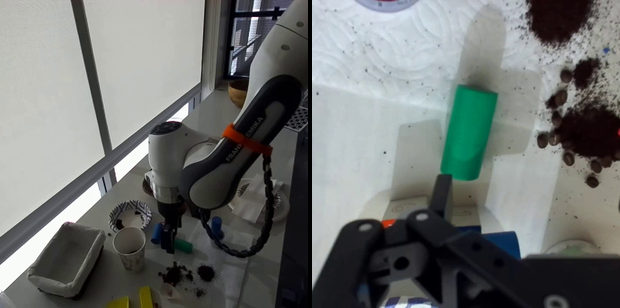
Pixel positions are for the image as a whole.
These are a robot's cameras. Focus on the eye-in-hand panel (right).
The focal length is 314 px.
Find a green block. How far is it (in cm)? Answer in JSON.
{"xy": [469, 132], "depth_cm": 19.9}
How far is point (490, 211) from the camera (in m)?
0.249
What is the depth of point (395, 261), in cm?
11.3
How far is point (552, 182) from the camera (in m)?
0.246
